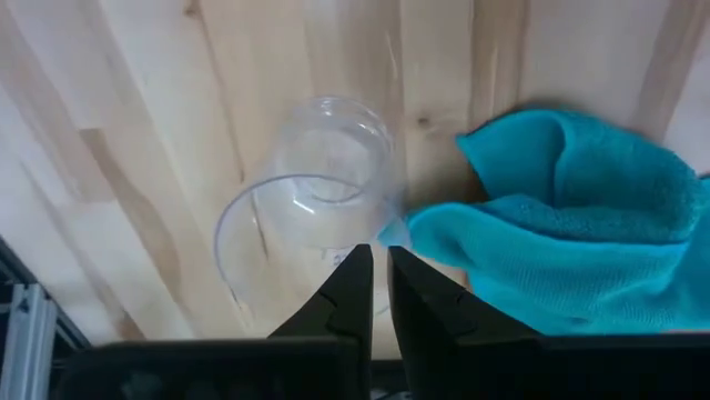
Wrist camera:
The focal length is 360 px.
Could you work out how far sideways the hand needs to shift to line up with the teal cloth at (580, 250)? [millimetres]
96 mm to the right
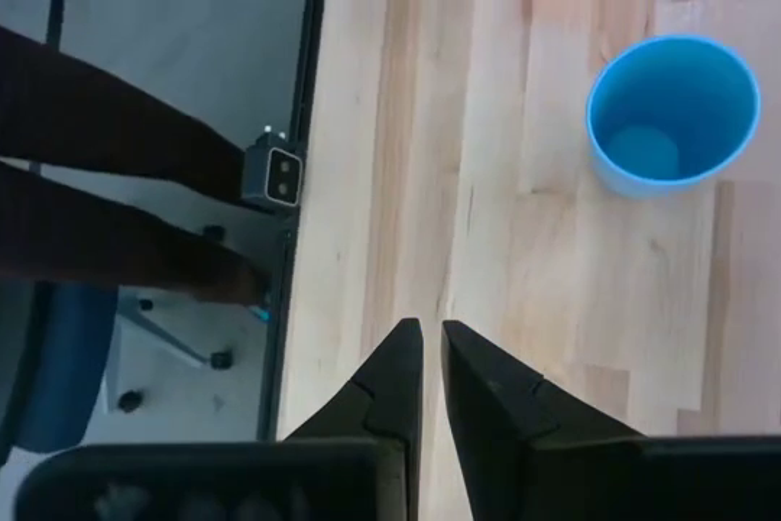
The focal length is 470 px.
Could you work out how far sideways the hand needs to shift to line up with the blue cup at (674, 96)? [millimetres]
160 mm to the right
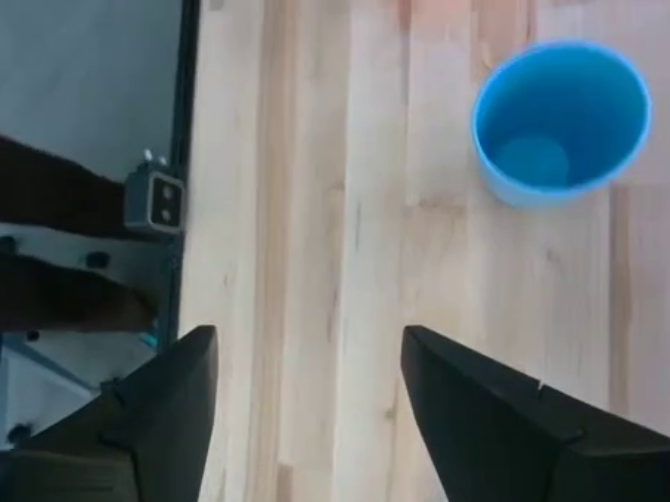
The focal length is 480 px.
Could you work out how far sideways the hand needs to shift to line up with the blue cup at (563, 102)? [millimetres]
161 mm to the right
